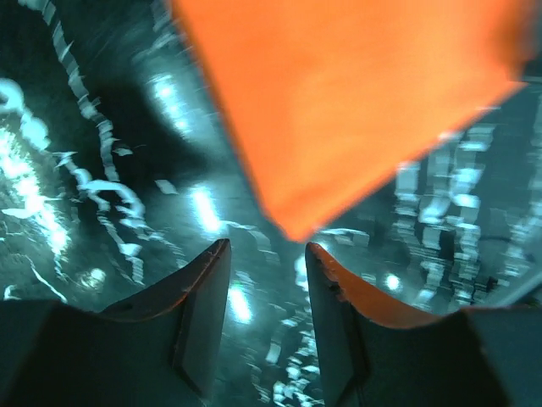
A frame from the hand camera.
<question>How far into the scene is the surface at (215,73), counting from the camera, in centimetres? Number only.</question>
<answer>15.6</answer>
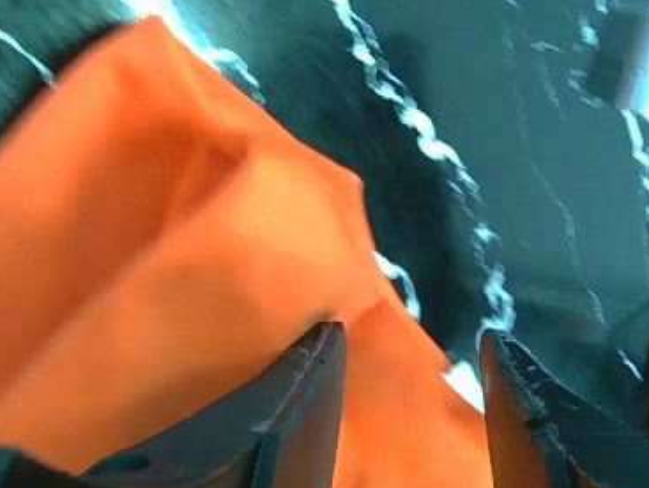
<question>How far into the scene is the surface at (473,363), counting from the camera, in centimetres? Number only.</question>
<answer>21.6</answer>
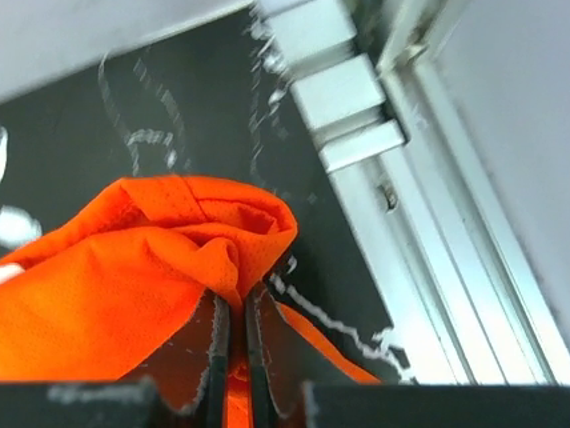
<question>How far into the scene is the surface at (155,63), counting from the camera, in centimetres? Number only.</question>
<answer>19.9</answer>
